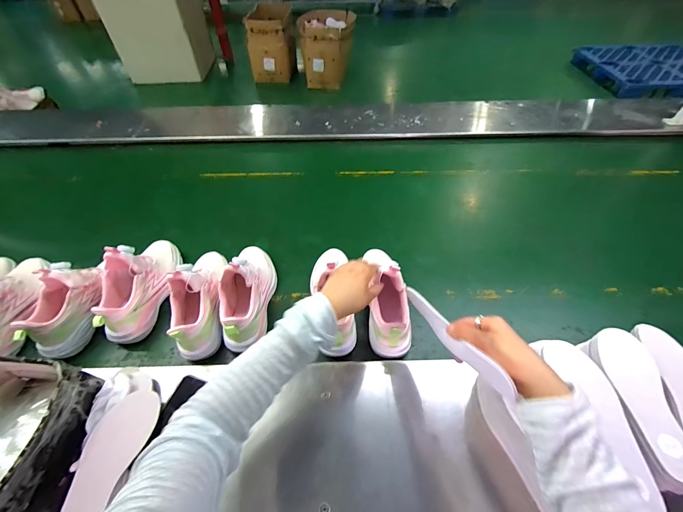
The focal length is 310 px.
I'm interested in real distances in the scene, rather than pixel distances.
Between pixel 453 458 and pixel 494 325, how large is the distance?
363mm

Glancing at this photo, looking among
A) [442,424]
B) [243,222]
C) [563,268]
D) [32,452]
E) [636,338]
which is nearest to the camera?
[32,452]

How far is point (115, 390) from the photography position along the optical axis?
50.2 centimetres

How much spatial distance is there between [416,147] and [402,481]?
955 millimetres

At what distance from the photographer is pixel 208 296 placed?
60.2 cm

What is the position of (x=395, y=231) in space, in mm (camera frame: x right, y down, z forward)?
(143, -68, 834)

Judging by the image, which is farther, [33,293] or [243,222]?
[243,222]

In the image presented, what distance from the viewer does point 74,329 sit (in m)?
0.599

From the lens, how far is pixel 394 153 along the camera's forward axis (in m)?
1.060

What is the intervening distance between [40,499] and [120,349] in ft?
0.814

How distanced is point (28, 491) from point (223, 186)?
0.982m

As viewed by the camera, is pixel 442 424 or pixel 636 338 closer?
pixel 636 338

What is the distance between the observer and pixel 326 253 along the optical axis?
2.333ft

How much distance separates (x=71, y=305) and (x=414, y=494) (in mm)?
768

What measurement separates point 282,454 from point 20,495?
13.95 inches

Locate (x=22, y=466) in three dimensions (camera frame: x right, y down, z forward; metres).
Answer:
(-0.395, 0.260, 0.383)

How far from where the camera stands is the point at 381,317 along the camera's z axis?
56.9 centimetres

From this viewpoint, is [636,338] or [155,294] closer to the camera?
[636,338]

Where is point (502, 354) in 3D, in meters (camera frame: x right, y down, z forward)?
(0.178, 0.108, 0.343)

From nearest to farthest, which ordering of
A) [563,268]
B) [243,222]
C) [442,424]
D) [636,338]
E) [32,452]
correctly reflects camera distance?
[32,452], [636,338], [442,424], [563,268], [243,222]

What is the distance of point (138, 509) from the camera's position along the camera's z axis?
255mm

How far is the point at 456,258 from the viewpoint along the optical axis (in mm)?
768

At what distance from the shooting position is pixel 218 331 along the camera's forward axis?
610mm
